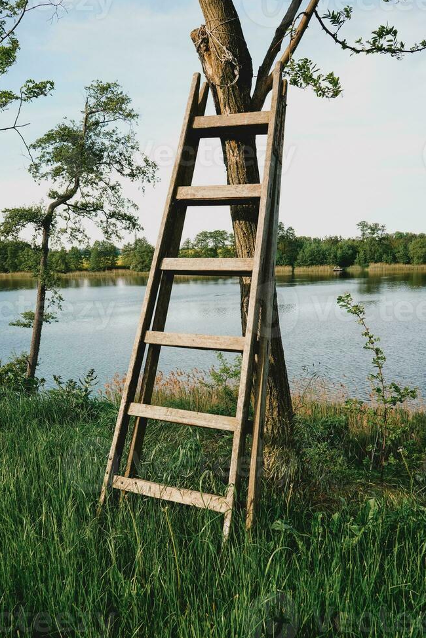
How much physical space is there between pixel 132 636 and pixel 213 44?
4121 millimetres

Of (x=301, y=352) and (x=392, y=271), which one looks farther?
(x=392, y=271)

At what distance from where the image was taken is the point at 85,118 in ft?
33.8

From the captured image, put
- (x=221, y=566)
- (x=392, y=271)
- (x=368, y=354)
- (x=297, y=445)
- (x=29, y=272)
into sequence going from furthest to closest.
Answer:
(x=392, y=271) → (x=368, y=354) → (x=29, y=272) → (x=297, y=445) → (x=221, y=566)

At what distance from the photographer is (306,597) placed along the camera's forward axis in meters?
2.23

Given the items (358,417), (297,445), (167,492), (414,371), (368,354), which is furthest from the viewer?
(368,354)

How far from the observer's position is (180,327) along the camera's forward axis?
2142 centimetres

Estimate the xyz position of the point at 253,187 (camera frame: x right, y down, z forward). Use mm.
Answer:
(276, -890, 3342)

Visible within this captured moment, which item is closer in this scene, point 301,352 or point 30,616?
point 30,616

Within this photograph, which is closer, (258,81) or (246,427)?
(246,427)

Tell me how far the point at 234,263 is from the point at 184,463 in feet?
4.83

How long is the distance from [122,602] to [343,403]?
21.2 feet

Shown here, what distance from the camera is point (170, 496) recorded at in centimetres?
295

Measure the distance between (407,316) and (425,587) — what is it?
76.2 feet

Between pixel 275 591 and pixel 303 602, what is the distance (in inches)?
5.7

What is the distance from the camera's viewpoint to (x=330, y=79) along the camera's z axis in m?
4.38

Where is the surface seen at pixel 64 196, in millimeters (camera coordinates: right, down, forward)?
(-3010, -2492, 10055)

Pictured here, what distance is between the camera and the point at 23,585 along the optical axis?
2379 mm

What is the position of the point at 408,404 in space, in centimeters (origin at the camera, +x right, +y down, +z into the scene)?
(346, 151, 876)

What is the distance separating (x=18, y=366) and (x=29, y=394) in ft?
8.63

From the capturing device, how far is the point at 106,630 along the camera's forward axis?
2.13 meters

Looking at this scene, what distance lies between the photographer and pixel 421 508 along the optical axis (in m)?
3.14

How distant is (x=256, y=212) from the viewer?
13.0 feet
